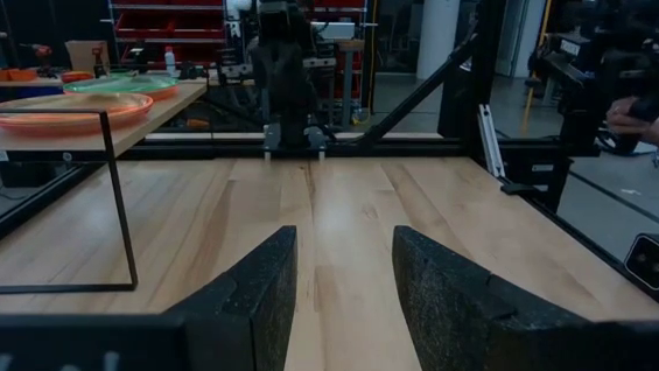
From where the picture was taken, the point at (60, 4) is about 315.7 cm away.
The point at (238, 279) lies at roughly 7.2 cm from the camera.
Between the point at (289, 294) and the point at (208, 231), the one lying at greater depth is the point at (208, 231).
Looking through the camera, the point at (27, 85) is about 243.3 cm away.
